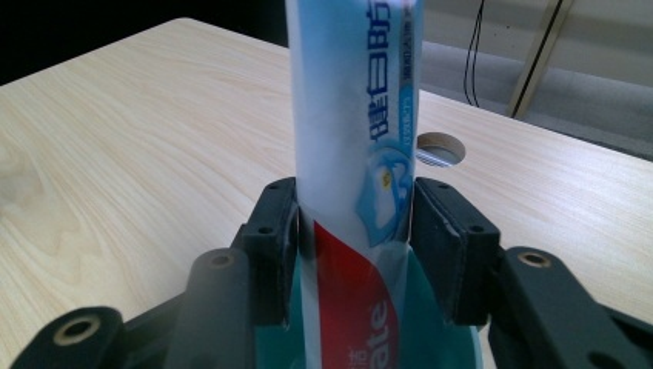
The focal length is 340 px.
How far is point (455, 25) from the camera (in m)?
1.269
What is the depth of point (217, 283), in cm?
6.2
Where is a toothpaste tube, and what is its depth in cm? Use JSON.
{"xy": [354, 36], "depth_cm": 7.1}
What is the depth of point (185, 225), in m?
0.270
